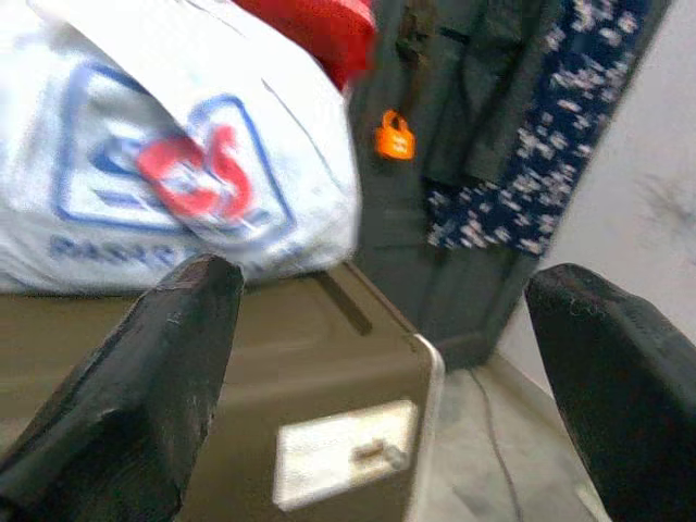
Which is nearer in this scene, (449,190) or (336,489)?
(336,489)

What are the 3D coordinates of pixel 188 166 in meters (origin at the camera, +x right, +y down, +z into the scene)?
(-0.104, -0.057, 0.288)

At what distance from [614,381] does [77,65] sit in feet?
1.00

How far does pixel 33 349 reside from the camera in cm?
25.9

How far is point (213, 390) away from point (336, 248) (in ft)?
1.04

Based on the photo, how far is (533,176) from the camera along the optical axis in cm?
103.5

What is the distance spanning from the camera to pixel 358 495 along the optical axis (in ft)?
1.03

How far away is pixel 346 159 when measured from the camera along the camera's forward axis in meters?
0.39

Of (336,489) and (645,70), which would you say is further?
(645,70)

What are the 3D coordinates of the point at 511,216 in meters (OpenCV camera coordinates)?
(0.394, -0.091, 1.070)

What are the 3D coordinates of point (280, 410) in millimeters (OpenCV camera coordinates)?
(-41, 93, 264)

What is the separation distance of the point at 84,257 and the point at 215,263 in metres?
0.24

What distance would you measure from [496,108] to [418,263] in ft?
1.28

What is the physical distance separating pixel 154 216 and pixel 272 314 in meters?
0.11

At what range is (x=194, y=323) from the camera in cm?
7.2

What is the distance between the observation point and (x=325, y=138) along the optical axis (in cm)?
36.9

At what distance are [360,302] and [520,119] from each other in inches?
24.31

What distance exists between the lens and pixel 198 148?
0.29 metres

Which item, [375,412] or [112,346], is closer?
[112,346]

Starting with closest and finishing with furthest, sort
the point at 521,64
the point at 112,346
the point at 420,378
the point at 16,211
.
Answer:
the point at 112,346, the point at 16,211, the point at 420,378, the point at 521,64

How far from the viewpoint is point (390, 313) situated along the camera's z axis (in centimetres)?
36.0

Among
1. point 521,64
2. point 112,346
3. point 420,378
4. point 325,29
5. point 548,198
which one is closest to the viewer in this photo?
point 112,346

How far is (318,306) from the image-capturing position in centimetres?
37.3
